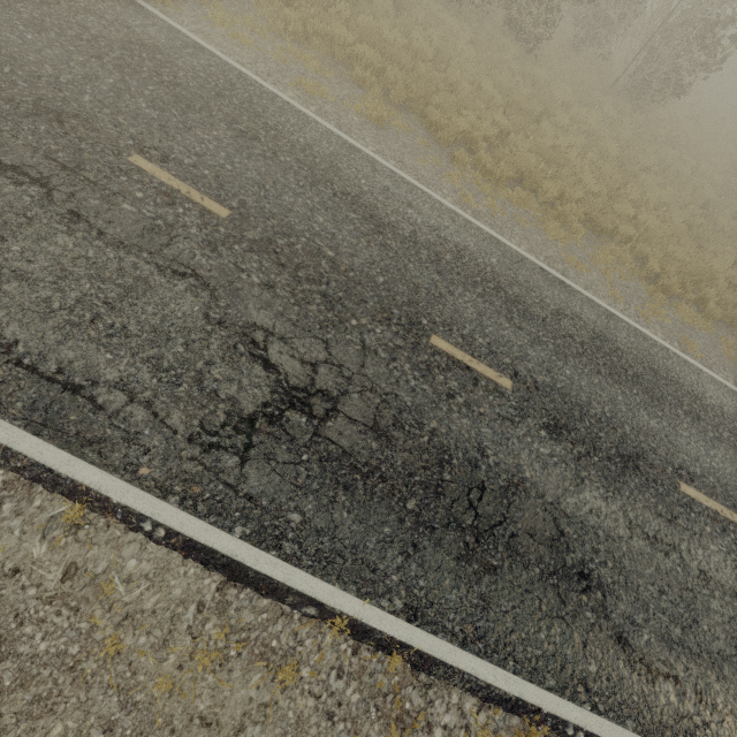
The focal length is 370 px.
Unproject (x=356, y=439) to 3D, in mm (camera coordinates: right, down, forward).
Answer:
(-149, 872, 4535)

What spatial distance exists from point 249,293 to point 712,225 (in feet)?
54.7

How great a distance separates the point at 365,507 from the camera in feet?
13.9

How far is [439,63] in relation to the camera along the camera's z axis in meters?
11.0

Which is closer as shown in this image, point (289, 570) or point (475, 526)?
point (289, 570)

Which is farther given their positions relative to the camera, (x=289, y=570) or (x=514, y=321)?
(x=514, y=321)

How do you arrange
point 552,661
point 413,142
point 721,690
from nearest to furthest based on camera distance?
1. point 552,661
2. point 721,690
3. point 413,142

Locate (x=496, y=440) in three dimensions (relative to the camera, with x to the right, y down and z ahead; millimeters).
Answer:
(1836, 1029, 5270)

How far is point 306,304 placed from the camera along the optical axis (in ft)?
16.8

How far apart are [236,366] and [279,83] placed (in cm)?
680

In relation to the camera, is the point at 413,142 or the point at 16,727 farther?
the point at 413,142

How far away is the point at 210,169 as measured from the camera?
220 inches

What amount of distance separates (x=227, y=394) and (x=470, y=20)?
55.2ft

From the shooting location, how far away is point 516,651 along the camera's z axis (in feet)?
13.7

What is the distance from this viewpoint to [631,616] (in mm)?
4840

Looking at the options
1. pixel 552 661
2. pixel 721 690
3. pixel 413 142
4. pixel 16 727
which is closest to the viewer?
pixel 16 727

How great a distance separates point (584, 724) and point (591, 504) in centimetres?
250

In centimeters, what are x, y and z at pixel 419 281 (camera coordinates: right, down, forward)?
(86, -146, 617)

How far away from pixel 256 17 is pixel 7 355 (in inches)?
362

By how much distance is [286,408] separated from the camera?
14.4ft

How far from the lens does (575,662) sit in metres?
4.34

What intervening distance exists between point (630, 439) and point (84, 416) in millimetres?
7799

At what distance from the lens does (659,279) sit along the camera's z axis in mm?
9641
